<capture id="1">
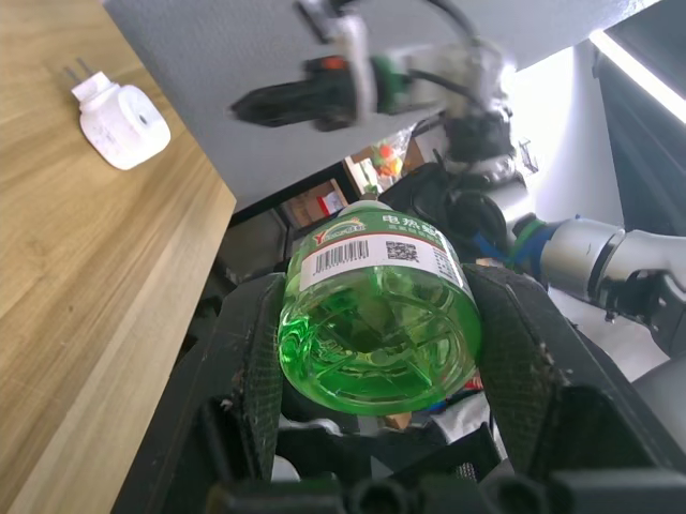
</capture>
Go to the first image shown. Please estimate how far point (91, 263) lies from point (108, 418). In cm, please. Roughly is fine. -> 11
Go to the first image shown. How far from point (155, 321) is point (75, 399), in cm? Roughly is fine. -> 9
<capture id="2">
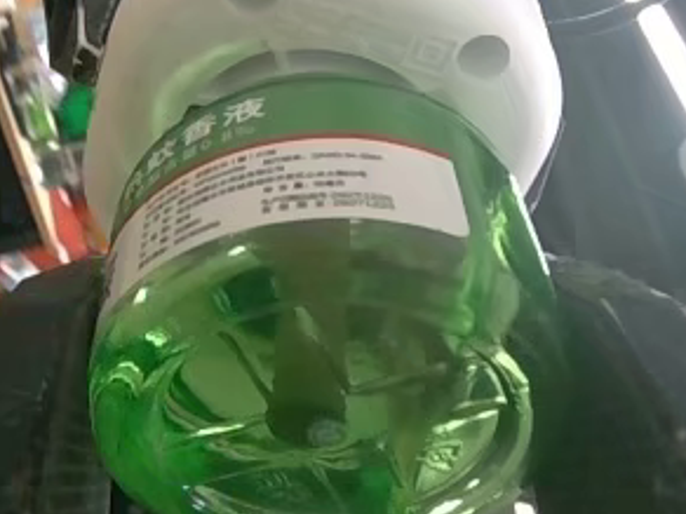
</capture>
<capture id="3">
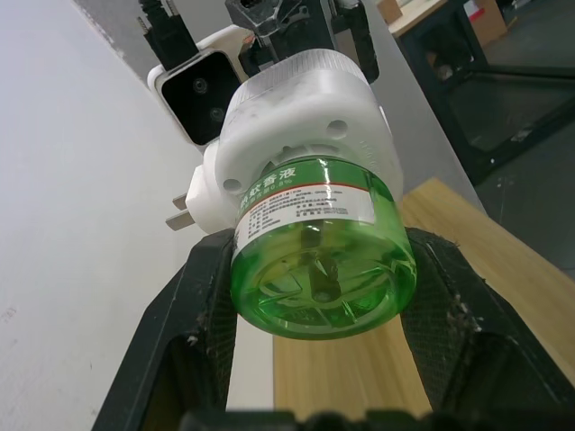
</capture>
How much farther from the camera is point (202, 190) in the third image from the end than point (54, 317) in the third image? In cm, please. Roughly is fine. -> 24
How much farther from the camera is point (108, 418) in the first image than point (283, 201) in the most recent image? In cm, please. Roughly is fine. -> 18
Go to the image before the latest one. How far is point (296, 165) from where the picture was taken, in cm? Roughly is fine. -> 7
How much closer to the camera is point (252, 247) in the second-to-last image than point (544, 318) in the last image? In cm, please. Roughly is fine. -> 22
